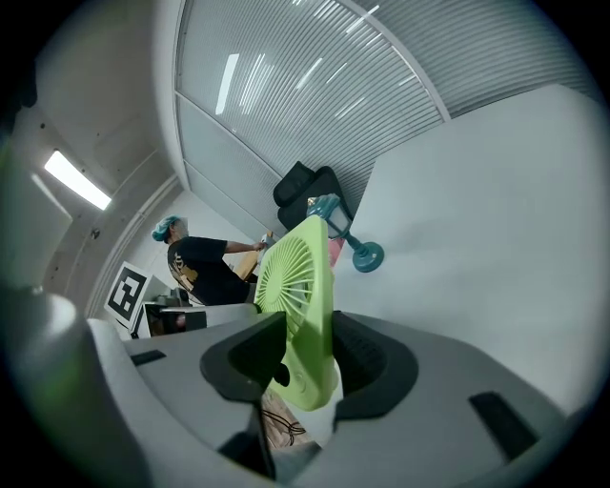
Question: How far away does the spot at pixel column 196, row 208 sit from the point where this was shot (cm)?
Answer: 249.4 centimeters

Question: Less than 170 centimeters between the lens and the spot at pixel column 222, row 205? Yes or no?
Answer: no

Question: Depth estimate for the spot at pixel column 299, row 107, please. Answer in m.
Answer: 0.612 meters

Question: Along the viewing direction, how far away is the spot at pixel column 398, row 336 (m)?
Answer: 0.060 meters

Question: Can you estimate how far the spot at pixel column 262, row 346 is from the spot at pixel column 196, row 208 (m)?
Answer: 3.385 meters

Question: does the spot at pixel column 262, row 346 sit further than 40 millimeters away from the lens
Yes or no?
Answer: yes

